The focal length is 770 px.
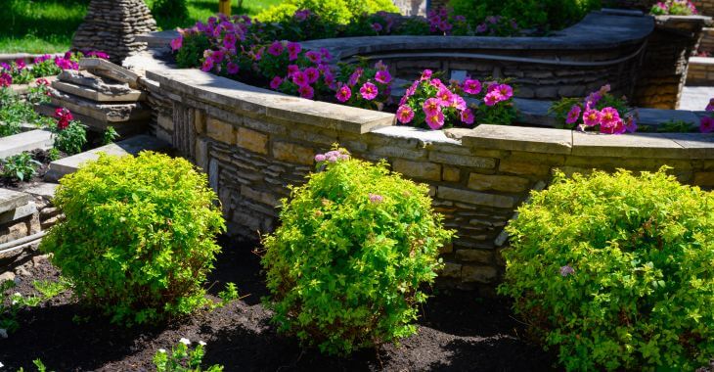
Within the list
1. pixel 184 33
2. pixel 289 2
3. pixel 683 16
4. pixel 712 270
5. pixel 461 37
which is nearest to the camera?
pixel 712 270

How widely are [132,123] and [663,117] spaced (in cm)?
370

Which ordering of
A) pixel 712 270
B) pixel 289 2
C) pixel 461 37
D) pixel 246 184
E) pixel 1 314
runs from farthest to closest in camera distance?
pixel 289 2, pixel 461 37, pixel 246 184, pixel 1 314, pixel 712 270

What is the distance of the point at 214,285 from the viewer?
4254 mm

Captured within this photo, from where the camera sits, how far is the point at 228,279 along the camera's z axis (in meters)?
4.34

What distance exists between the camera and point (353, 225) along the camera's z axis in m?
3.12

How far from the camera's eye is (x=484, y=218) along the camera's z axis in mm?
4105

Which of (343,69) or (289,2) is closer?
(343,69)

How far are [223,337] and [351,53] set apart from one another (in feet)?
11.7

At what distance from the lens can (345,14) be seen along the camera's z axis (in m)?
8.65

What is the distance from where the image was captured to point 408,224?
10.7 ft

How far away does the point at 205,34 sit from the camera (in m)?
6.12

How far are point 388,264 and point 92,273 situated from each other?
140cm

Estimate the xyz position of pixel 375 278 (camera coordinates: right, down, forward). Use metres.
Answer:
(0.07, 0.38, 3.11)

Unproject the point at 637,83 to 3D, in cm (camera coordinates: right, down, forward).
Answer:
(392, -143, 1072)

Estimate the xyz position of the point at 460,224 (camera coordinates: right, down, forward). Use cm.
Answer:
(56, 21, 414)

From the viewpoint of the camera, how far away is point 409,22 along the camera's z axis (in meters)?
8.26

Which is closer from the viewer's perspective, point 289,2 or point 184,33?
point 184,33

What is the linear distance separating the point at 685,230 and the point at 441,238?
1.02 m

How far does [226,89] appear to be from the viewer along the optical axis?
15.7ft

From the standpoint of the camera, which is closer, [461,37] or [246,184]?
[246,184]

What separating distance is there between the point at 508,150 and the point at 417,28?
450 centimetres

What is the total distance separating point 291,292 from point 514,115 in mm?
2139
